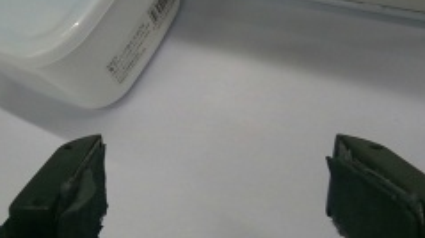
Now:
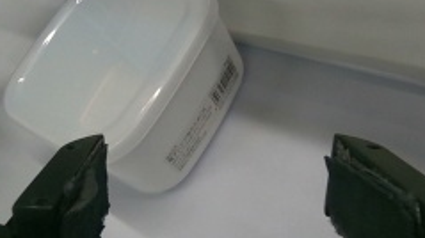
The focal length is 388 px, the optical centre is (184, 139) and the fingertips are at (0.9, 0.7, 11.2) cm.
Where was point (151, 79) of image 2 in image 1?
out of view
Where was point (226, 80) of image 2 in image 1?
[164, 2]
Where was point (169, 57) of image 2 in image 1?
out of view
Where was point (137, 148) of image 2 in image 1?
[74, 53]
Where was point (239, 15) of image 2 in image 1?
out of view
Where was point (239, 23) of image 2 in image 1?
out of view
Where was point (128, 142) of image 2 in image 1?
[65, 47]
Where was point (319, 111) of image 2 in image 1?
[256, 33]
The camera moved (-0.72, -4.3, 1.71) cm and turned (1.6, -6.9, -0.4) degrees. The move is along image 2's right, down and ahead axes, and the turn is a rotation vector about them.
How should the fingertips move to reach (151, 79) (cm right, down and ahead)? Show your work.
In image 1: out of view, so can't triangulate
Estimated depth ≈ 18.5 cm
Right of the camera = (x − centre x) × depth / focal length = (151 − 184) × 18.5 / 388 = -1.6 cm
Down from the camera = (y − centre y) × depth / focal length = (79 − 139) × 18.5 / 388 = -2.9 cm
From the fingertips = (right, down, depth) − fingertips = (-1.6, -2.9, 18.5) − (0.9, 0.7, 11.2) = (-2.5, -3.6, 7.3) cm
Between the fingers? no
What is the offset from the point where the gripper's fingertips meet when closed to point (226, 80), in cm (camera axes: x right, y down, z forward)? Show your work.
In image 1: (164, 2)
Lens distortion: small
With the camera's turn undone = (164, 2) rotated by (-1.6, 6.9, 0.4) degrees = (212, 14)
Shift in y = 14 − 80 = -66 px
Pixels from centre = 14 − 139 = -125 px
Depth = (focal length × move down − pixels from centre × move ahead) / shift = (388 × (-4.3) − (-125) × 1.71) / (-66) = (-1668.4 − (-213.75)) / (-66) = -1454.65 / (-66) = 22.0 cm
Right of the camera = (x − centre x) × depth / focal length = (226 − 184) × 22.0 / 388 = 2.4 cm
Down from the camera = (y − centre y) × depth / focal length = (80 − 139) × 22.0 / 388 = -3.3 cm
From the fingertips = (right, down, depth) − fingertips = (2.4, -3.3, 22.0) − (0.9, 0.7, 11.2) = (1.5, -4.0, 10.8) cm
Between the fingers? no
